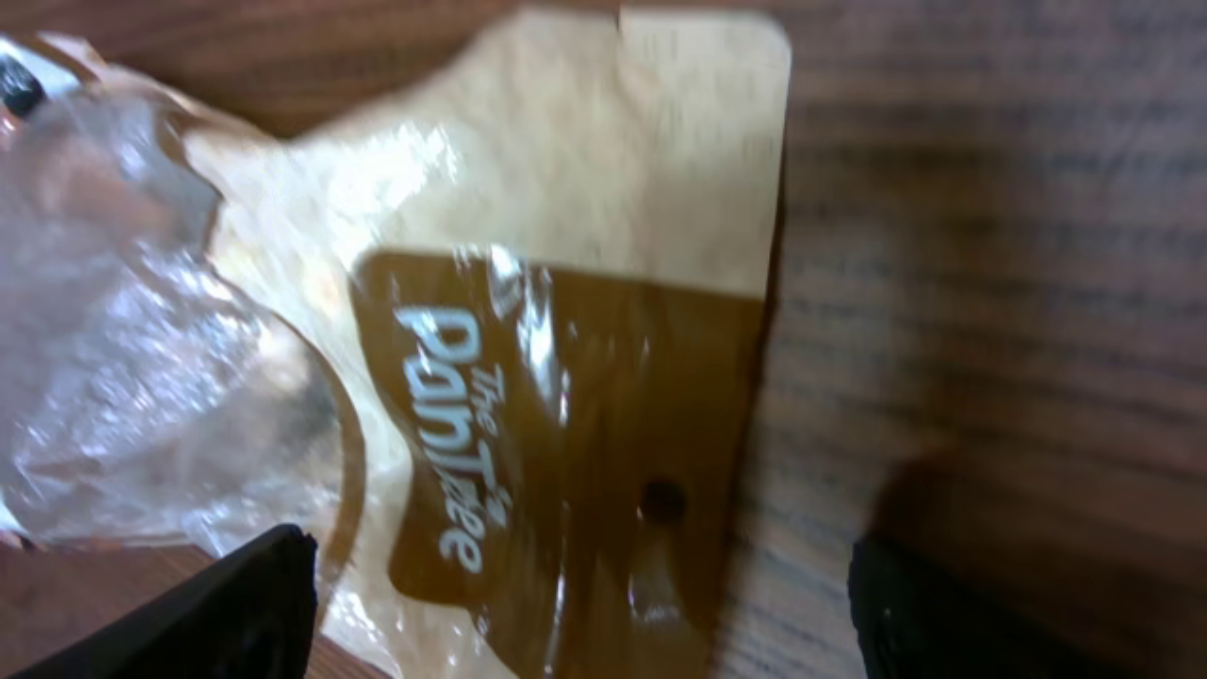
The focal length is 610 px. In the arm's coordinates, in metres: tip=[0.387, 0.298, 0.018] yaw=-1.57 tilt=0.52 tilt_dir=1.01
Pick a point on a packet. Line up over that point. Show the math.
Packet: pixel (496, 242)
Spot straight below the gripper: (637, 519)
Offset right in the picture ≈ -0.025 m
Offset up in the picture ≈ 0.049 m
Picture right, in the arm's axes = (cos(yaw), sin(yaw)) = (cos(-1.57), sin(-1.57)) = (0.001, -1.000)
Picture up, in the arm's axes = (-sin(yaw), cos(yaw)) = (1.000, 0.001)
Move = offset right · picture right + offset up · picture up = -0.025 · (0.001, -1.000) + 0.049 · (1.000, 0.001) = (0.049, 0.025) m
Goal = tip + move = (0.387, 0.298) + (0.049, 0.025) = (0.436, 0.323) m
Distance to move = √(0.049² + 0.025²) = 0.055 m
Lined up before the move (within 0.02 m)? 0.055 ≥ 0.02, so no
